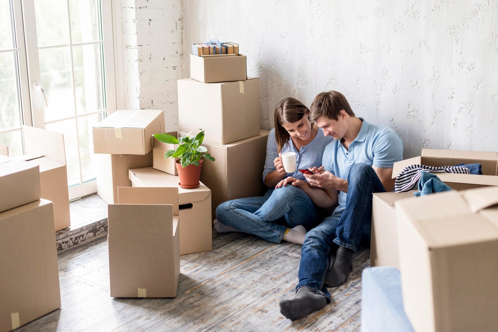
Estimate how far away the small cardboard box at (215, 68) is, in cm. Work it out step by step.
Opposite edges: (190, 68), (246, 69)
Real size: about 33.4 cm
Size in the image = sqrt((246 - 190)^2 + (69 - 68)^2) = 56 px
Focal length: about 460 px
Distance from the camera = focal length * real size / size in the image = 460 * 33.4 / 56 = 274.4 cm
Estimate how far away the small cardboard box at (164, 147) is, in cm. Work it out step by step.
Opposite edges: (172, 131), (171, 174)
Real size: about 25.2 cm
Size in the image = sqrt((172 - 171)^2 + (174 - 131)^2) = 43 px
Distance from the camera = focal length * real size / size in the image = 460 * 25.2 / 43 = 269.6 cm
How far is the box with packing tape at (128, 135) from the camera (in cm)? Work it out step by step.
Opposite edges: (92, 131), (164, 131)
Real size: about 40.8 cm
Size in the image = 164 - 92 = 72 px
Distance from the camera = focal length * real size / size in the image = 460 * 40.8 / 72 = 260.7 cm
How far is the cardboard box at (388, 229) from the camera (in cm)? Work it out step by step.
Opposite edges: (394, 191), (387, 266)
Real size: about 32.4 cm
Size in the image = sqrt((394 - 387)^2 + (266 - 191)^2) = 75 px
Distance from the camera = focal length * real size / size in the image = 460 * 32.4 / 75 = 198.7 cm
